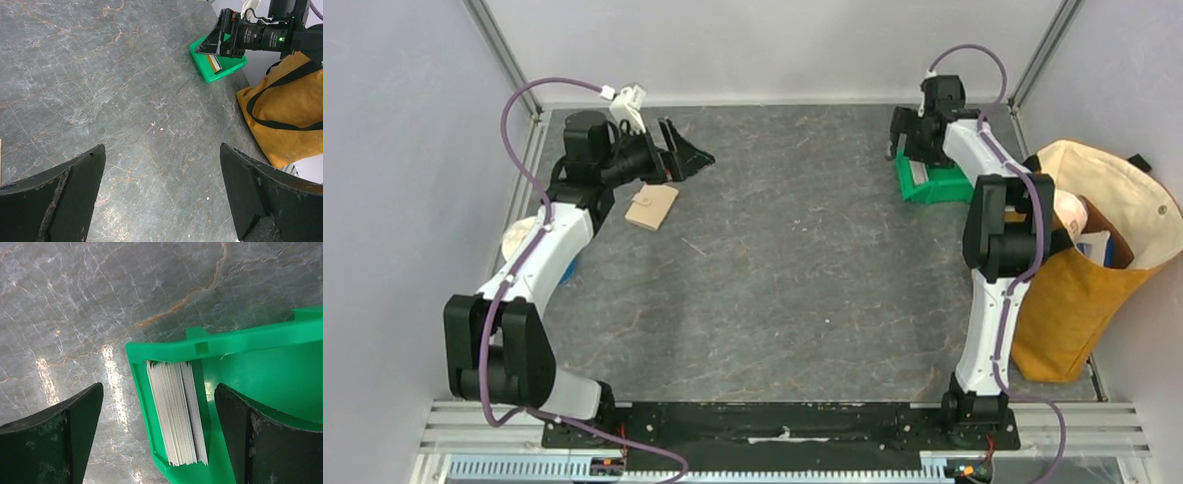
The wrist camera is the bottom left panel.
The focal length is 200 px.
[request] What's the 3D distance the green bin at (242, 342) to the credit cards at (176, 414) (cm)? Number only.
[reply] 6.9
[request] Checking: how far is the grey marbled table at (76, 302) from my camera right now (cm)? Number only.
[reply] 18.4
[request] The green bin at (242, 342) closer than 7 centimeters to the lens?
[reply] No.
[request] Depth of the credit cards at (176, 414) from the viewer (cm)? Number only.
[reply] 14.3
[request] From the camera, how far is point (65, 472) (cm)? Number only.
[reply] 9.1
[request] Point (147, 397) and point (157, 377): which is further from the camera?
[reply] point (147, 397)
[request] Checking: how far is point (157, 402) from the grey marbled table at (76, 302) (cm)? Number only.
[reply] 12.3
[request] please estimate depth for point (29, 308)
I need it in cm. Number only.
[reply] 19.0
